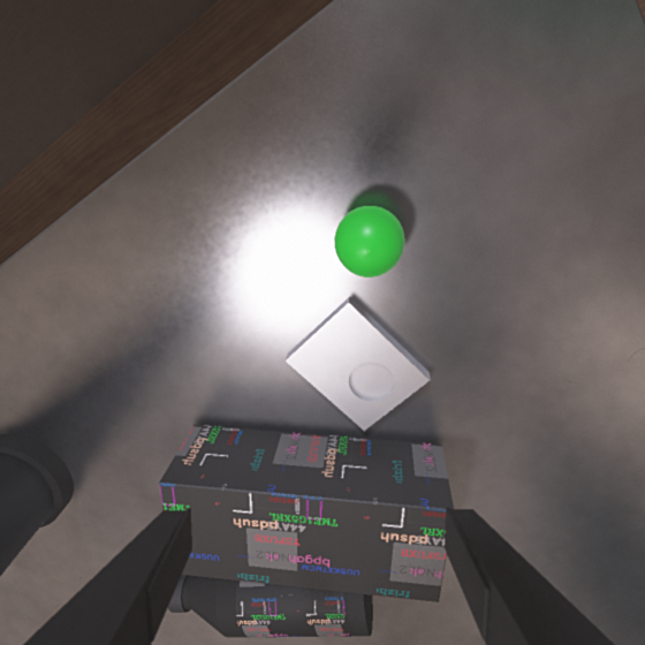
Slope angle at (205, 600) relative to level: 47 deg
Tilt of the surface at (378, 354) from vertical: 90 deg
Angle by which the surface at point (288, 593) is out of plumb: 43 deg
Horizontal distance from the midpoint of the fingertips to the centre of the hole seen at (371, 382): 6 cm
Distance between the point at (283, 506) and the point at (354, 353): 11 cm
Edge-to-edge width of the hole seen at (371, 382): 3 cm
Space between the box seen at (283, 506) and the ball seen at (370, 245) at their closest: 14 cm
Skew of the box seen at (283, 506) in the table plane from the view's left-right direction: 1 deg
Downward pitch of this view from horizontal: 66 deg
